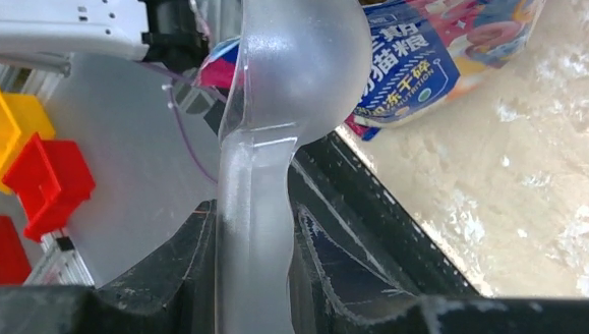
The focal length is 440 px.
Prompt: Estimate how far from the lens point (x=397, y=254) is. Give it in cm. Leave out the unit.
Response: 50.0

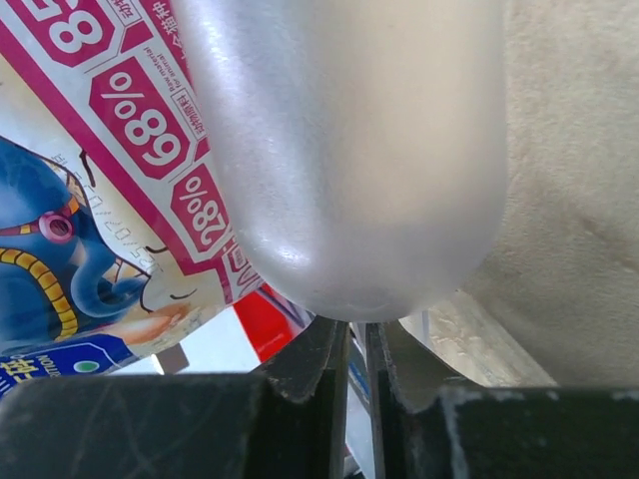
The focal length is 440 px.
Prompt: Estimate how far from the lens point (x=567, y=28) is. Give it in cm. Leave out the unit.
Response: 6.8

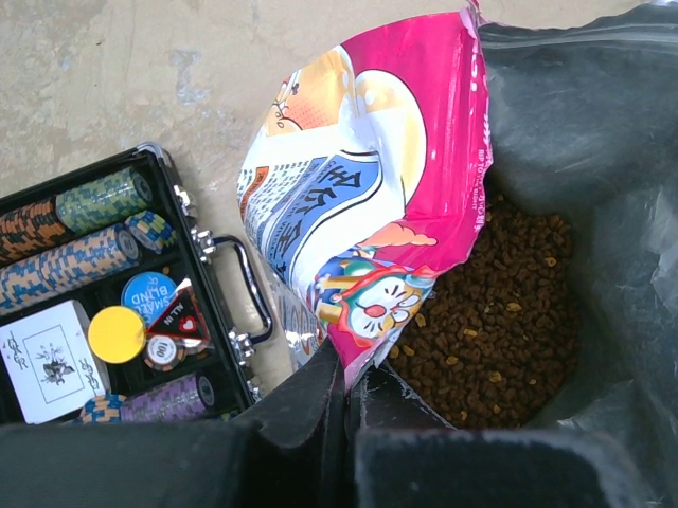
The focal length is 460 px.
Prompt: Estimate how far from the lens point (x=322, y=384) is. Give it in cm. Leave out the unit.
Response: 9.4

